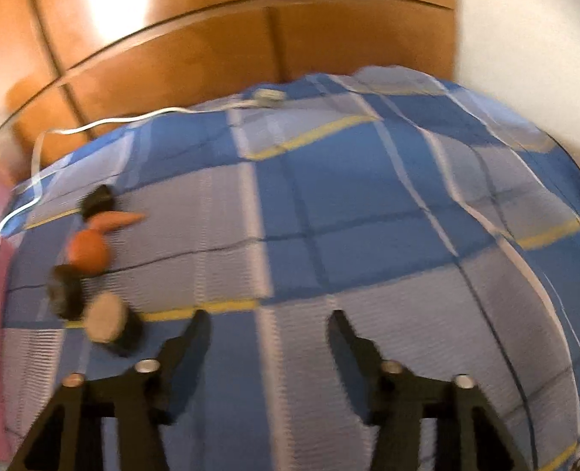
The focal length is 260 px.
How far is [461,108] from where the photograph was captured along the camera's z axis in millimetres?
305

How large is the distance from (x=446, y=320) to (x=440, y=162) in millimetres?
138

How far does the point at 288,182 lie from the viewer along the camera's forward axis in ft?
0.729

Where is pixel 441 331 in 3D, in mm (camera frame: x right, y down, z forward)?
(88, 53, 126)

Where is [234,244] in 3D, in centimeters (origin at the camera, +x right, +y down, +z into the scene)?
(-3.9, 0.6, 18.3)

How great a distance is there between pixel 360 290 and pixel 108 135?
1.503 feet

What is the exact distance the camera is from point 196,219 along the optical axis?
0.675 ft

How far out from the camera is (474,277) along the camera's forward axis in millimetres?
143

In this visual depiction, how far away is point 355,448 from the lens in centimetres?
8.9

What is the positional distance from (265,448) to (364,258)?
0.411ft

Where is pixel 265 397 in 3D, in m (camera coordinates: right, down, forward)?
(-0.011, 0.081, 0.113)

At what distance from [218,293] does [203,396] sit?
0.065 m

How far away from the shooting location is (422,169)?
0.674ft

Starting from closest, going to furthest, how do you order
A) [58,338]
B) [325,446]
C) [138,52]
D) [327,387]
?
[325,446] < [327,387] < [58,338] < [138,52]

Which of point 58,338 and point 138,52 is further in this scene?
point 138,52

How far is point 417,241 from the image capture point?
0.170m

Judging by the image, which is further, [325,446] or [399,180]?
[399,180]

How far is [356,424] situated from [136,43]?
533mm

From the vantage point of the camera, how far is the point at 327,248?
17.3 cm

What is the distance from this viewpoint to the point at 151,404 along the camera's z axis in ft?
0.183

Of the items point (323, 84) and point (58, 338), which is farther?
point (323, 84)

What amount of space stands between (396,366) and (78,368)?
0.194 m

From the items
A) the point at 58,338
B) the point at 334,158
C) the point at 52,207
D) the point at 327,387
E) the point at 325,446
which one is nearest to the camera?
the point at 325,446
